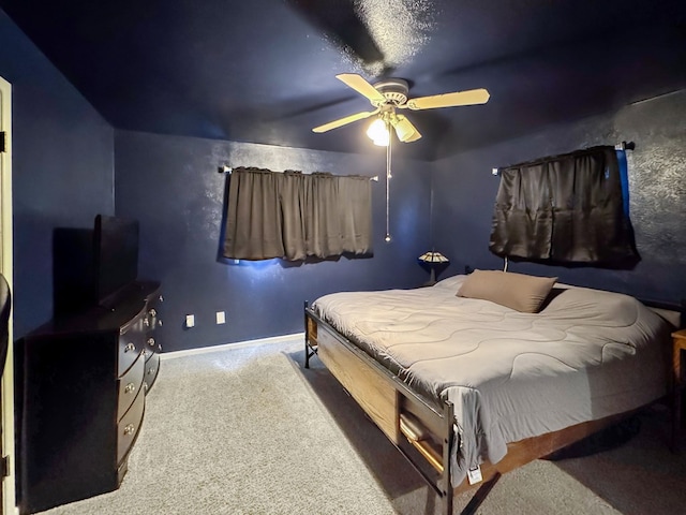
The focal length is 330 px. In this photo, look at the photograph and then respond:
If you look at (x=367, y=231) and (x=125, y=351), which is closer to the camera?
(x=125, y=351)

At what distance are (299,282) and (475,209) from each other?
7.42ft

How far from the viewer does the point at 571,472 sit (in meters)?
1.80

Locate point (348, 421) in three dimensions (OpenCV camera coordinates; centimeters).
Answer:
(4, 113, 228)

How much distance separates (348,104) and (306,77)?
57 centimetres

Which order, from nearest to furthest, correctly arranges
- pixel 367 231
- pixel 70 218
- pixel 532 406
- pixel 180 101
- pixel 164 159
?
1. pixel 532 406
2. pixel 70 218
3. pixel 180 101
4. pixel 164 159
5. pixel 367 231

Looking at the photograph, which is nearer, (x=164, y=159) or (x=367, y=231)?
(x=164, y=159)

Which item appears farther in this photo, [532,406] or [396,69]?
[396,69]

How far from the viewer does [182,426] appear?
2.24 meters

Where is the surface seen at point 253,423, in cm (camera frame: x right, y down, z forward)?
(-61, 113, 226)

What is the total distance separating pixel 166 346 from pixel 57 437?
1892 millimetres

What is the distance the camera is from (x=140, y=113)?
9.52ft

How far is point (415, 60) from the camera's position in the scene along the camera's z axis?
7.20 ft

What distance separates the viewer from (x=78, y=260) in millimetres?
2273

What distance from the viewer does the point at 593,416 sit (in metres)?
1.69

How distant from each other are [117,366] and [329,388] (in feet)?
5.11

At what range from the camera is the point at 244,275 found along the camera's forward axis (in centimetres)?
375

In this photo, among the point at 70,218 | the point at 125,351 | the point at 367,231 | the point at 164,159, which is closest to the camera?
the point at 125,351

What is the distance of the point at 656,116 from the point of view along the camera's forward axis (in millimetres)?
2398

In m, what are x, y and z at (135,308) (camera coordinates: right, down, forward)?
(-1.32, 0.32, 2.11)

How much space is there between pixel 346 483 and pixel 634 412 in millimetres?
1759

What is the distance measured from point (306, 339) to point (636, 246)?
2.81 meters

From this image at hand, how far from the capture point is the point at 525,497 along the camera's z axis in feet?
5.34
